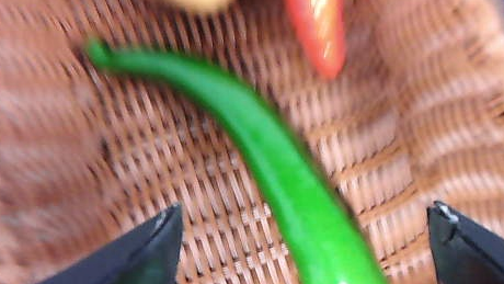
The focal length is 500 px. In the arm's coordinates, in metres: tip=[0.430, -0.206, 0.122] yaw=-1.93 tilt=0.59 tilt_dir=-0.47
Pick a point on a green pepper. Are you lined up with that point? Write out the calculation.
Green pepper: pixel (278, 163)
Spot straight below the gripper: (296, 224)
Gap right in the picture ≈ -0.007 m
Gap up in the picture ≈ 0.024 m
Picture right, in the arm's axes = (cos(yaw), sin(yaw)) = (cos(-1.93), sin(-1.93)) = (-0.352, -0.936)
Picture up, in the arm's axes = (-sin(yaw), cos(yaw)) = (0.936, -0.352)
Move = gap right * picture right + gap up * picture up = -0.007 * (-0.352, -0.936) + 0.024 * (0.936, -0.352) = (0.025, -0.002) m
New position = tip + move = (0.430, -0.206) + (0.025, -0.002) = (0.455, -0.208) m
Distance to move = sqrt(0.025^2 + (-0.002)^2) = 0.025 m
Lined up (within 0.02 m)? 0.025 >= 0.02, so no
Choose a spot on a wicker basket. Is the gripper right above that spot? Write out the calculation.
Wicker basket: pixel (464, 120)
Spot straight below the gripper: (296, 224)
Gap right in the picture ≈ 0.068 m
Gap up in the picture ≈ 0.041 m
Picture right, in the arm's axes = (cos(yaw), sin(yaw)) = (cos(-1.93), sin(-1.93)) = (-0.352, -0.936)
Picture up, in the arm's axes = (-sin(yaw), cos(yaw)) = (0.936, -0.352)
Move = gap right * picture right + gap up * picture up = 0.068 * (-0.352, -0.936) + 0.041 * (0.936, -0.352) = (0.014, -0.078) m
New position = tip + move = (0.430, -0.206) + (0.014, -0.078) = (0.444, -0.284) m
Distance to move = sqrt(0.014^2 + (-0.078)^2) = 0.079 m
Lined up (within 0.02 m)? 0.079 >= 0.02, so no
